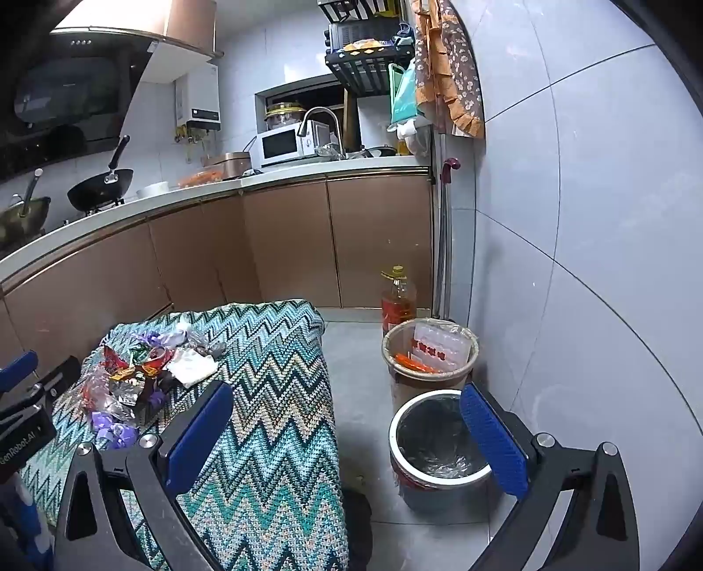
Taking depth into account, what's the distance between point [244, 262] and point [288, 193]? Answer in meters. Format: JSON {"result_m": 0.403}
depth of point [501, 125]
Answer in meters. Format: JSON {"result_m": 0.466}
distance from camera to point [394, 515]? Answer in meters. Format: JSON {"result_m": 0.524}
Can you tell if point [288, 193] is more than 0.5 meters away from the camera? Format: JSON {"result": true}
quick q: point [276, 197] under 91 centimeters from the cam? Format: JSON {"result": false}
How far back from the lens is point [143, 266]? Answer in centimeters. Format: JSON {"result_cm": 68.5}
